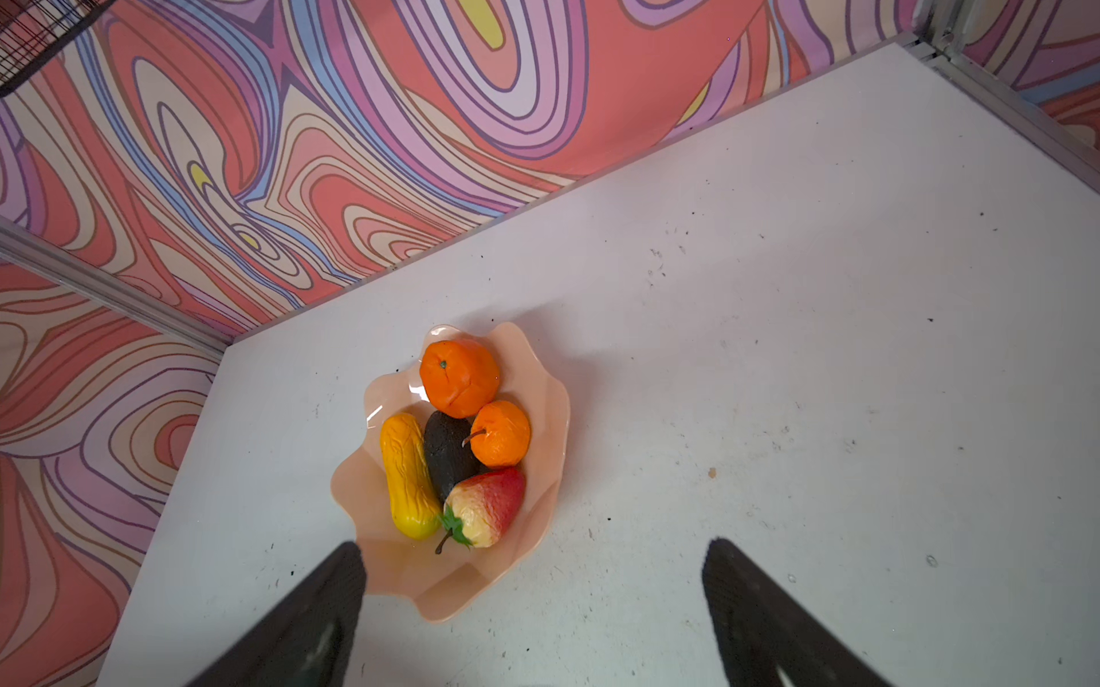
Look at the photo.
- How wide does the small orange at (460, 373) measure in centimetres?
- approximately 7.0 cm
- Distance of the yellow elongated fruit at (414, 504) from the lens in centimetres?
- approximately 34.6 cm
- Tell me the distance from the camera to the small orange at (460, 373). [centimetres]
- approximately 35.1 cm
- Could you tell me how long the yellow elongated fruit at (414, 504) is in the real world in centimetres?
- approximately 11.3 cm
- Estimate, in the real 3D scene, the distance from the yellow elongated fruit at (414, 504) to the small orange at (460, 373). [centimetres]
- approximately 11.7 cm
